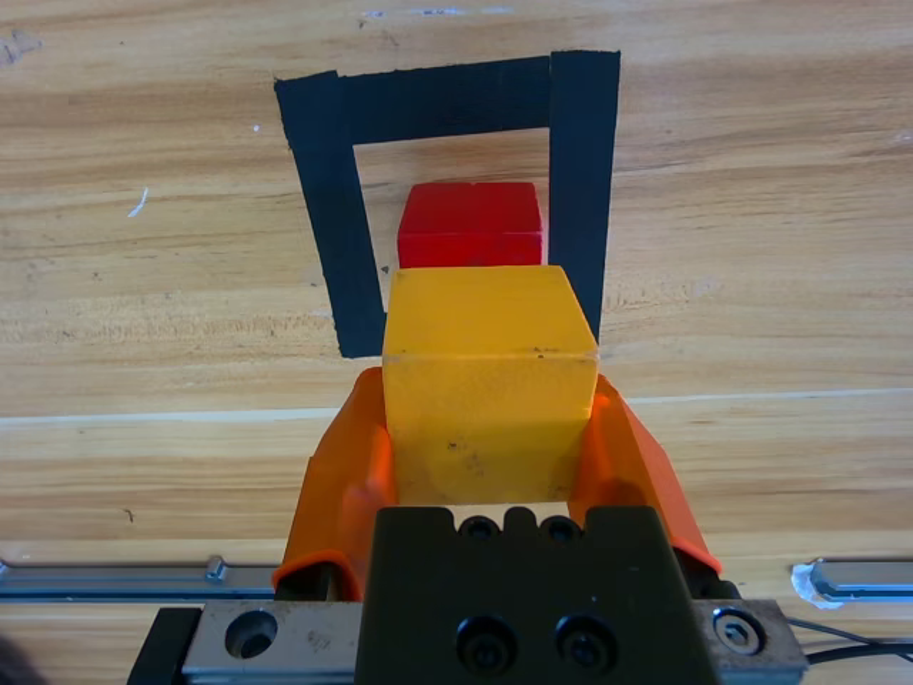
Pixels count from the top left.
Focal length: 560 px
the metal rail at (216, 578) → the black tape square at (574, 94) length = 299 mm
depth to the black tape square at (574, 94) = 165 mm
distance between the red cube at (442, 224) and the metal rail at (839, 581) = 279 mm
